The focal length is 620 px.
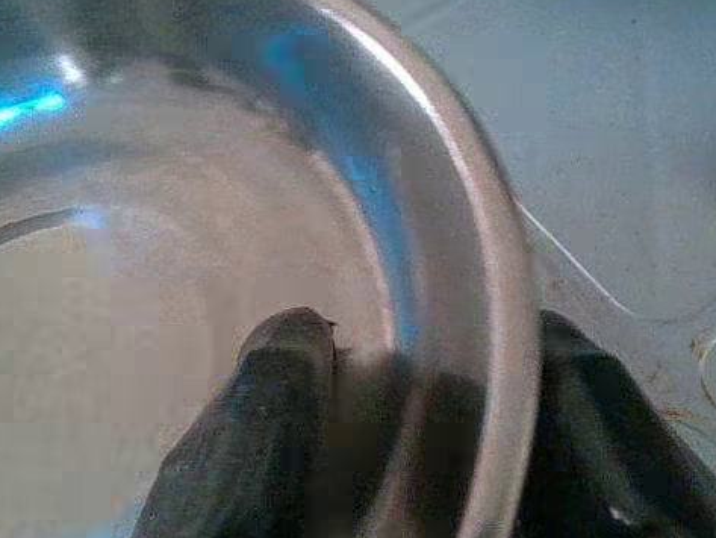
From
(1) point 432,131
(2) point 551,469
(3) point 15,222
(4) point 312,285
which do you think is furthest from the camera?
(3) point 15,222

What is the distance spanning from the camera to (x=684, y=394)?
0.10 metres

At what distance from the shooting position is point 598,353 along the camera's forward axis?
0.07 m

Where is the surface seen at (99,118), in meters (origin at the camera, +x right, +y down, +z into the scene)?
(-0.057, -0.033, 0.137)

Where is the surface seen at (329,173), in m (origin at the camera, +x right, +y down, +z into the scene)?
(-0.006, -0.018, 0.120)

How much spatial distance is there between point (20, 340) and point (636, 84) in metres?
0.14

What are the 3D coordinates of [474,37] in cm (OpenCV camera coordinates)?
(2.9, -5.8, 15.7)

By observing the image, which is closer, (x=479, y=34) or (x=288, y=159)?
(x=288, y=159)

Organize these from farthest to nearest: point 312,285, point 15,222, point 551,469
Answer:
point 15,222, point 312,285, point 551,469

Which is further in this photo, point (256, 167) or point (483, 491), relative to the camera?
point (256, 167)

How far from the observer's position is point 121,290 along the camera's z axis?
0.12m

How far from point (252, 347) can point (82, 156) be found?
8.0 cm

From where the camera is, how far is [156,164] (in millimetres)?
135

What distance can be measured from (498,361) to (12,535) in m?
0.09

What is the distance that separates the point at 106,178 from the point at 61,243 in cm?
1.7

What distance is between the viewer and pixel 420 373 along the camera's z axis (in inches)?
3.67

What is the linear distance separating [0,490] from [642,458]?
0.353 feet

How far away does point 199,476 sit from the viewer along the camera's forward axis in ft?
0.20

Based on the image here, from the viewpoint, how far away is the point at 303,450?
0.216ft

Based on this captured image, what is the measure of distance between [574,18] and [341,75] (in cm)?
7.6

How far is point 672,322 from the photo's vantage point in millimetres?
103

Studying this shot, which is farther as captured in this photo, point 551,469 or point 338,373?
point 338,373

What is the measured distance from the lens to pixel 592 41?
14.6cm
